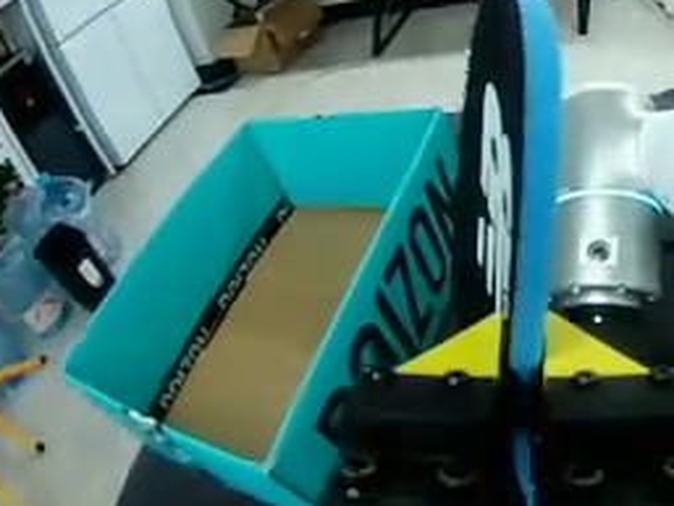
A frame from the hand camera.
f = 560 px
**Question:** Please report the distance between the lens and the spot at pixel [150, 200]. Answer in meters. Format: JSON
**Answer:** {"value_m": 2.78}

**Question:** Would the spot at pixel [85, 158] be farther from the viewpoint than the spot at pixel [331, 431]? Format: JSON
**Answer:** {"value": true}

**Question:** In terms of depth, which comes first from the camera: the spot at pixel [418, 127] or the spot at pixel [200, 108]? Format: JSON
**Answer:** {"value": "spot at pixel [418, 127]"}

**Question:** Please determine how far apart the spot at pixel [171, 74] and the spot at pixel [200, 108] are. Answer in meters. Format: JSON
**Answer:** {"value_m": 0.33}

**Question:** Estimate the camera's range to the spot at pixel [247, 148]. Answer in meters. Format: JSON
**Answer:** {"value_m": 0.72}

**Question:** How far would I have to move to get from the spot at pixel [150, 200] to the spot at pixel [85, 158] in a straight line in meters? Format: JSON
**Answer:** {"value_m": 0.66}

